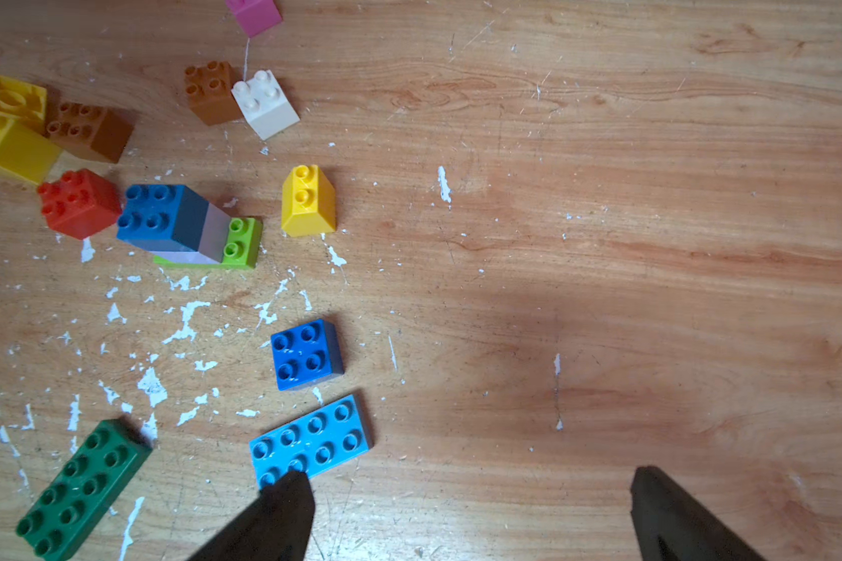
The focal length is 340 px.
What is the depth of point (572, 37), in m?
0.279
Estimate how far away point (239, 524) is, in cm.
7.3
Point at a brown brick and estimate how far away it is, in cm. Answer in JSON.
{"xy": [91, 130], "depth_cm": 24.1}
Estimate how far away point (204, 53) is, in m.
0.280
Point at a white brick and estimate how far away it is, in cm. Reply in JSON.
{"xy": [266, 105], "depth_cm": 24.2}
